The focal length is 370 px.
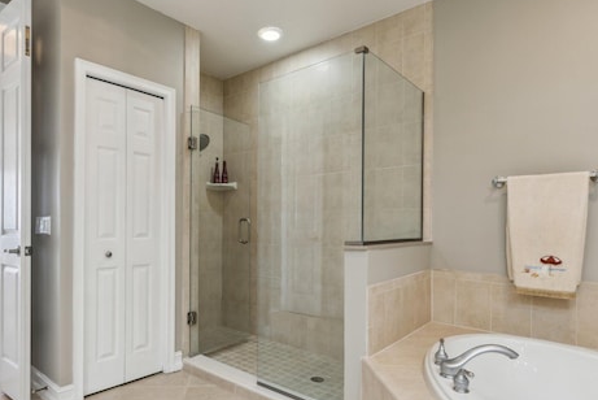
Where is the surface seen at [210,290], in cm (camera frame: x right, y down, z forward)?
(-73, 74, 294)

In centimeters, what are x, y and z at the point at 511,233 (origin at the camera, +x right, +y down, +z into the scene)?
(119, 20, 220)

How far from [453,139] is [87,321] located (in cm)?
260

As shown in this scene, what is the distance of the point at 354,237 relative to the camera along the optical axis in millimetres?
2128

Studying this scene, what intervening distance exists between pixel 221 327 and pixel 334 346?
40.7 inches

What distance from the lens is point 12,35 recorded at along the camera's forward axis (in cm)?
220

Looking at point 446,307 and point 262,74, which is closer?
point 446,307

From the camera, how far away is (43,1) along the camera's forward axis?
2309mm

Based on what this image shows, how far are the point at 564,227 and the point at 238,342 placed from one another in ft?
7.82

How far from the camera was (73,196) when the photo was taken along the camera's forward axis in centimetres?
214

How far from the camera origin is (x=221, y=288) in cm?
300

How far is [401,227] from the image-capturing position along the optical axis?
240 centimetres

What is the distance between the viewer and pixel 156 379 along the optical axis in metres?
2.45

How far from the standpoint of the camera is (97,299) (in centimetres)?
224

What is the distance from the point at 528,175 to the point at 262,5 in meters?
2.03

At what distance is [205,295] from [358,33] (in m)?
2.38

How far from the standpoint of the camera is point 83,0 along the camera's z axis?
2.25 meters

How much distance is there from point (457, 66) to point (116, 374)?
2.99 metres

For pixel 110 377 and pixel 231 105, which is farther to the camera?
pixel 231 105

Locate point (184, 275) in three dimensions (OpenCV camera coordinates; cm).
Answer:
(-87, 58, 274)

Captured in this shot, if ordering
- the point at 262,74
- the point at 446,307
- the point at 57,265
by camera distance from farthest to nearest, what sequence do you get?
the point at 262,74
the point at 446,307
the point at 57,265

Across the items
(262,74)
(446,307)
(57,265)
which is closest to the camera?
(57,265)

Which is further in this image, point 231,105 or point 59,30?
point 231,105
